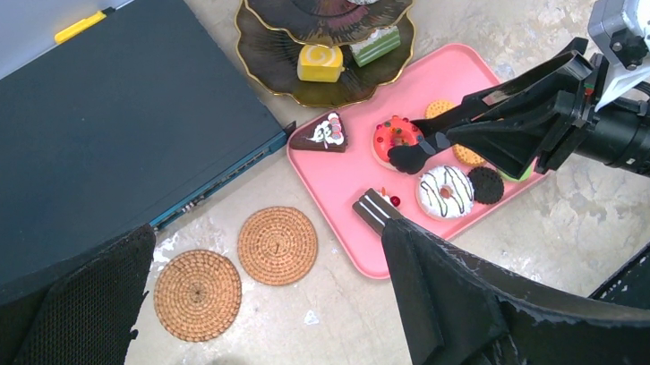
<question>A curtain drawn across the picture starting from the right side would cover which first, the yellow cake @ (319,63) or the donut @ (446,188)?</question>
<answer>the donut</answer>
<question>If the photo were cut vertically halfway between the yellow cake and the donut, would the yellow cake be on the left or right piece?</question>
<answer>left</answer>
